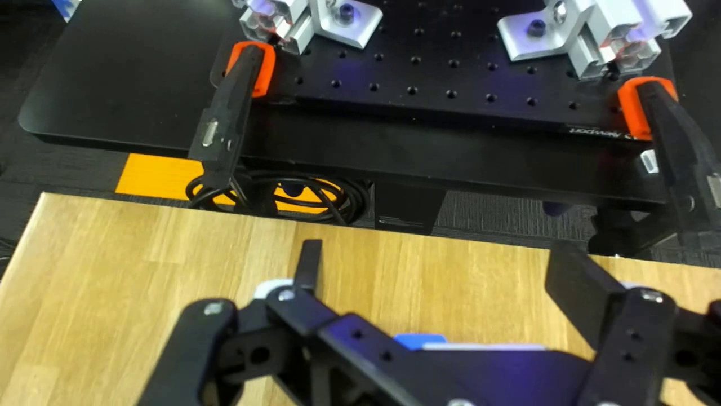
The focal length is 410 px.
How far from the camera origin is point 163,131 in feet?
0.938

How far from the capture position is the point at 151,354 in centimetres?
24.2

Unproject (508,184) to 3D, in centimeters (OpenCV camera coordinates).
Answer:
(9.3, -1.3, 26.1)

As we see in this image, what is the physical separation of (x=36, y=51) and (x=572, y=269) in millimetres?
1790

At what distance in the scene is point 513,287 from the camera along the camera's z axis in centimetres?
24.5

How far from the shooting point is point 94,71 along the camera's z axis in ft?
1.024

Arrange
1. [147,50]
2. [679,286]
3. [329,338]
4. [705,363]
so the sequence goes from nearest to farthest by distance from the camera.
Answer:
[329,338] → [705,363] → [679,286] → [147,50]

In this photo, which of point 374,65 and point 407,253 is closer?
point 407,253

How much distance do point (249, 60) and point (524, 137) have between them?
0.617 ft

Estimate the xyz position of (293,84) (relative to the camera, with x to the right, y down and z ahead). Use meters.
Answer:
(-0.046, -0.082, 0.282)

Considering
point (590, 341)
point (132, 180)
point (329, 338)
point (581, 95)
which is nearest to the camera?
point (329, 338)

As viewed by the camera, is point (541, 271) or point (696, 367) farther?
point (541, 271)

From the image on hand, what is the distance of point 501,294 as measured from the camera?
0.799 feet

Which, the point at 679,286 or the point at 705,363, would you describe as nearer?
the point at 705,363

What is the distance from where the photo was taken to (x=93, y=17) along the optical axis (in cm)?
33.5

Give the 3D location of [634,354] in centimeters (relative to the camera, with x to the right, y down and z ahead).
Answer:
(5.7, 3.1, 8.6)

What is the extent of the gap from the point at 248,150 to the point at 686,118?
10.27 inches

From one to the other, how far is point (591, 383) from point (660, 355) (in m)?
0.023

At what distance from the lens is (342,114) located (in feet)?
0.937

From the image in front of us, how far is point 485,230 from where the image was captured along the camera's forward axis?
106.9 cm

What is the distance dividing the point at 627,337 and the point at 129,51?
360 millimetres

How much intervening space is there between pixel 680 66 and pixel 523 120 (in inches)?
5.02

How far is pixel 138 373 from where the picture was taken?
0.780ft
